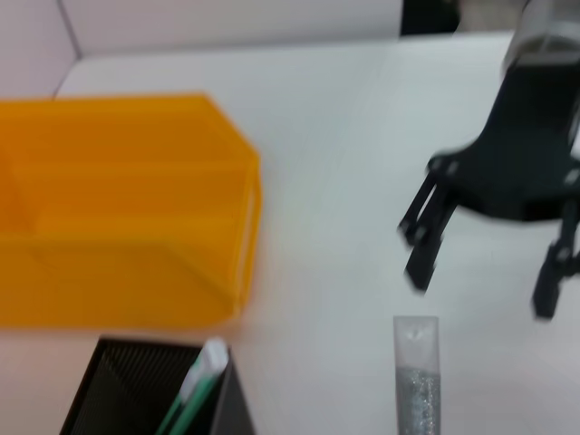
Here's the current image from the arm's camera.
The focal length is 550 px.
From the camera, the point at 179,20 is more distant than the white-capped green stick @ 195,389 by 38 cm.
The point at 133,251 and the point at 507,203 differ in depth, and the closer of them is the point at 507,203.
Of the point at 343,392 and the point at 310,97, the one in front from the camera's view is the point at 343,392.
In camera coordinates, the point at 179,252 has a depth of 33 cm.
